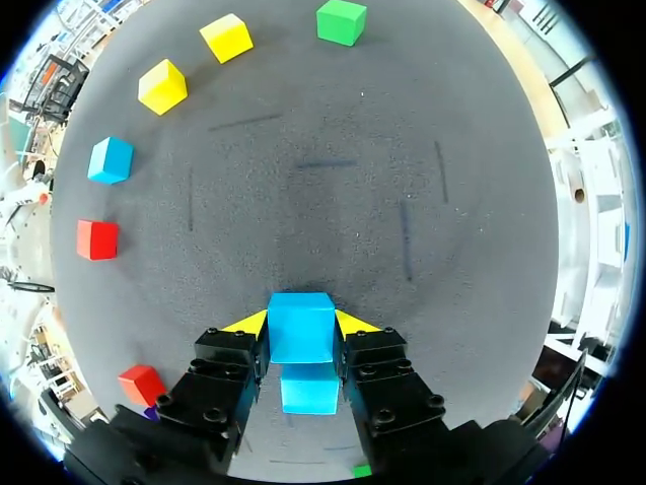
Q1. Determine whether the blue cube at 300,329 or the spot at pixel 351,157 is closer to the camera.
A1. The blue cube at 300,329.

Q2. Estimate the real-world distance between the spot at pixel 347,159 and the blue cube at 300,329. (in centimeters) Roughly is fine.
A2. 9 cm.

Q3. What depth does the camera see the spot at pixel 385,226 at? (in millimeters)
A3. 116 mm.

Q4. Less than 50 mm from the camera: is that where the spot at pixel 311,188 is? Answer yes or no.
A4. No.

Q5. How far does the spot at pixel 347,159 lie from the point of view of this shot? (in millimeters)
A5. 115 mm.

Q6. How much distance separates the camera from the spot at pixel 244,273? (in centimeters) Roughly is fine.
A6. 12 cm.

